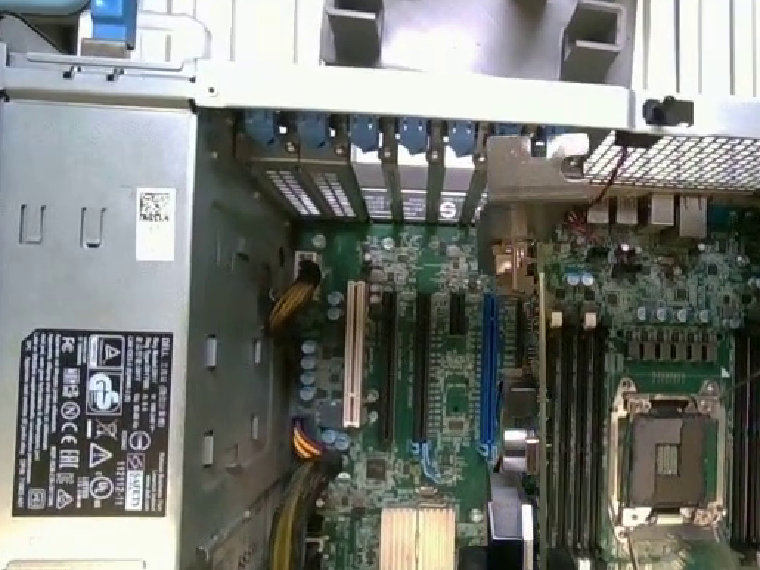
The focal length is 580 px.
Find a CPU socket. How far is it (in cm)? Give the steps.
Location: (667, 436)
Edge pixels: (665, 523), (669, 393)
Apparent size = √((669 - 665)² + (523 - 393)²) = 130 px
Physical size ≈ 8.1 cm
Distance from the camera = focal length · physical size / apparent size = 580 · 8.1 / 130 = 36.1 cm
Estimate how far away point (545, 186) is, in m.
0.144
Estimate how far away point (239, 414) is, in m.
0.267
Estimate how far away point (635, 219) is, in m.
0.356
